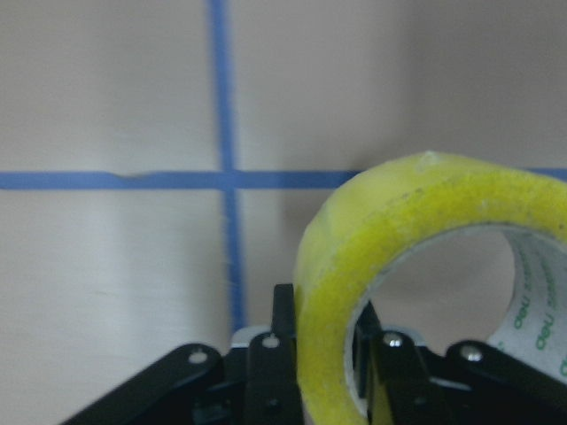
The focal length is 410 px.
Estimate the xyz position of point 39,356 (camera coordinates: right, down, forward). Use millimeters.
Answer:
(-151, 87, 247)

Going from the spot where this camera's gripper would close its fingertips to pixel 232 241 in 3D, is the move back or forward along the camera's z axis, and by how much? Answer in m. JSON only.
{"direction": "forward", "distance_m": 0.072}

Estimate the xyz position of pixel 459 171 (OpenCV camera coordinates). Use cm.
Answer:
(4.8, -1.1, 11.7)

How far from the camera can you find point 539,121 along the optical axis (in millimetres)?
217

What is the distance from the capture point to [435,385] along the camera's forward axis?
87 millimetres

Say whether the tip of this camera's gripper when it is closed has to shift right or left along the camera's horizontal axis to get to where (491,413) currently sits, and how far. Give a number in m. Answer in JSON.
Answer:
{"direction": "right", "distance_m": 0.034}

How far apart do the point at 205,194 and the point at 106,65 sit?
0.082 metres

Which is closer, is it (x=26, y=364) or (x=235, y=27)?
(x=235, y=27)

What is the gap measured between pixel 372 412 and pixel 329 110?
149 mm

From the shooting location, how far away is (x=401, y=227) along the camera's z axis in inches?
4.48

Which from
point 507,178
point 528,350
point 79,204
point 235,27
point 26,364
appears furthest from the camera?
point 26,364

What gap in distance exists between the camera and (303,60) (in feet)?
0.689

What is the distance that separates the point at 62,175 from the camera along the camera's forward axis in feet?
0.733

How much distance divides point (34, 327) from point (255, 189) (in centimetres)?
15.6

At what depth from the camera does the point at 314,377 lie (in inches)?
4.89

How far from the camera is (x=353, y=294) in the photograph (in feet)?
0.390

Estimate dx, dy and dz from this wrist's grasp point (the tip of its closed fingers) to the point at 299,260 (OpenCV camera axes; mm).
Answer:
(-8, -19, 5)

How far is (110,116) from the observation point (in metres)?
0.216

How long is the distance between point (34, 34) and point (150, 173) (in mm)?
88

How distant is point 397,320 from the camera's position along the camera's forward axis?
0.242 meters

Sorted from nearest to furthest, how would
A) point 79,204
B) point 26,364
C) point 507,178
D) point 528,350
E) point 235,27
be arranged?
point 507,178, point 528,350, point 235,27, point 79,204, point 26,364

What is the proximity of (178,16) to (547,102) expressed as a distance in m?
0.193

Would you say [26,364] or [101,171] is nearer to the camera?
[101,171]

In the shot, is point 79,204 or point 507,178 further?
point 79,204

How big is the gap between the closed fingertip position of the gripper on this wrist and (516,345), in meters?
0.087

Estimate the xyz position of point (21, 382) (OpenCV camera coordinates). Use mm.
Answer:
(-164, 104, 251)

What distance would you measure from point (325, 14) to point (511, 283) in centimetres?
17.9
